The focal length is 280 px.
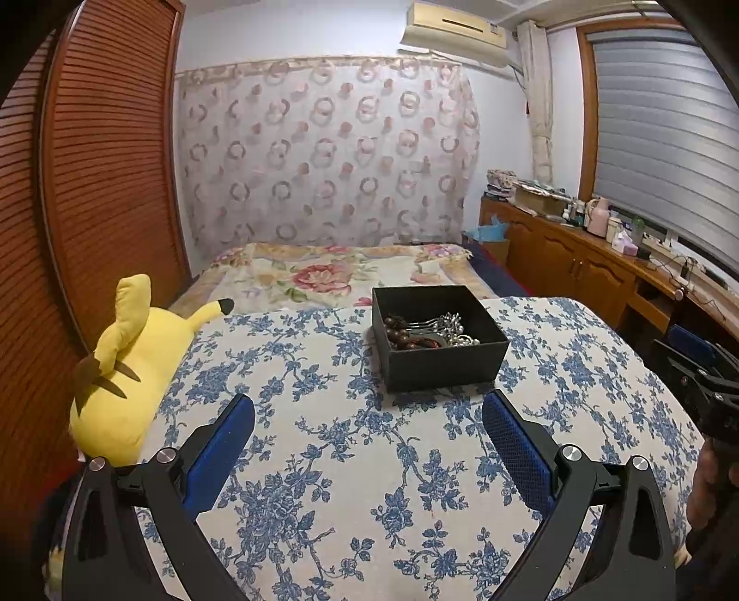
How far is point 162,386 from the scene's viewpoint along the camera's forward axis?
0.446 m

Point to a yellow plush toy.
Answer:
(125, 370)

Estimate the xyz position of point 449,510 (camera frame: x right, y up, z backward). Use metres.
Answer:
(0.062, -0.152, -0.176)

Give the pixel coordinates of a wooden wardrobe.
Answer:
(93, 185)

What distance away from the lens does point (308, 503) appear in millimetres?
182

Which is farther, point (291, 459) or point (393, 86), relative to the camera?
point (393, 86)

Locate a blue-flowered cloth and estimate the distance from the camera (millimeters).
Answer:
(324, 463), 215 millimeters

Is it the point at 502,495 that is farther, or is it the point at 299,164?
the point at 299,164

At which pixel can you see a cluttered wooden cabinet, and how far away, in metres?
(578,250), 1.244 metres

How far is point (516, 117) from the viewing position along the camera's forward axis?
1765 mm

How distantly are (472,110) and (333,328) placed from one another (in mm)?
2294

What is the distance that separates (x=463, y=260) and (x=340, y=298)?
2.340ft

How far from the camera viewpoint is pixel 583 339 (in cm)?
35.7

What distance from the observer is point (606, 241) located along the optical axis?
47.64 inches

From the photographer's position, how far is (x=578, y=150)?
137.5cm

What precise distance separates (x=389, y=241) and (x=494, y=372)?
80.81 inches

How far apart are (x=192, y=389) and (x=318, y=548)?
222 mm

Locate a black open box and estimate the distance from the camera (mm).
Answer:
(444, 365), 270 mm

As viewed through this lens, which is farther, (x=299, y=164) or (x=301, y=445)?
(x=299, y=164)

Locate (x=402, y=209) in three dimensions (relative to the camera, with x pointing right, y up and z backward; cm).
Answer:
(25.5, 81.9, -210.9)

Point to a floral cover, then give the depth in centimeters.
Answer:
[333, 273], 123.1 centimeters

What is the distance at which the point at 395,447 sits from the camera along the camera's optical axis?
23.1 cm

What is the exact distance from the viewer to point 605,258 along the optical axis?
1.059 meters
